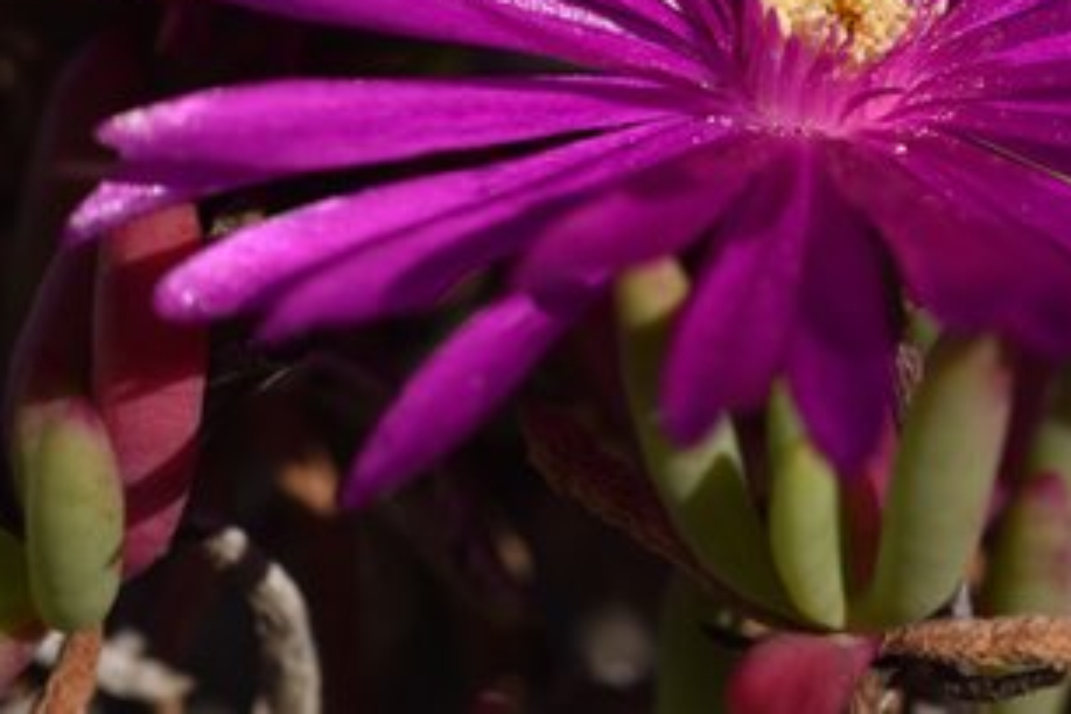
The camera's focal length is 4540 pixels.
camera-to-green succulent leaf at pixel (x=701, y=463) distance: 0.13m
